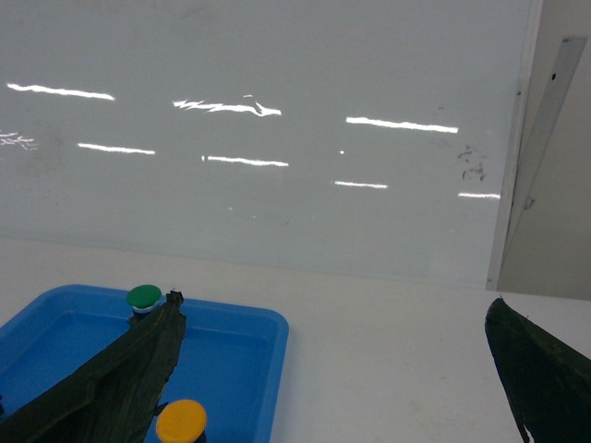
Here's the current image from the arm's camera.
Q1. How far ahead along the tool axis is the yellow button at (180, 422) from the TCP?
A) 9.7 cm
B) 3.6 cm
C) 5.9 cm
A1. A)

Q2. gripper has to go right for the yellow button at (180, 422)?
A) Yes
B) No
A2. B)

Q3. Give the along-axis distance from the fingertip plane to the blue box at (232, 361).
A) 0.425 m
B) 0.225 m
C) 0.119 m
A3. B)

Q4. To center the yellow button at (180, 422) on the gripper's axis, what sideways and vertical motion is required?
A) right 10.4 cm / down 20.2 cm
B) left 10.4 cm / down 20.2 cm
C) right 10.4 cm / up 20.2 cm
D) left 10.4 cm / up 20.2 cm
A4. B)

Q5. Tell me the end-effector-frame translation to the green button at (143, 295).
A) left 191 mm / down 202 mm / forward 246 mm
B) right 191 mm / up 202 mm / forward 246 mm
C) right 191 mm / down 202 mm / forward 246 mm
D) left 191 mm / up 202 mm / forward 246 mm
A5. A)

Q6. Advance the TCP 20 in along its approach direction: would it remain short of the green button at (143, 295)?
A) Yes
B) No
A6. B)

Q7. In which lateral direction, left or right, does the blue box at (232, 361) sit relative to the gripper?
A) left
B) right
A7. A)

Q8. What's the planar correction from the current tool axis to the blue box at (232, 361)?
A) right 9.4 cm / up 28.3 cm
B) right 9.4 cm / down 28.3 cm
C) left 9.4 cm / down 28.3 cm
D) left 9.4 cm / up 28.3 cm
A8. C)

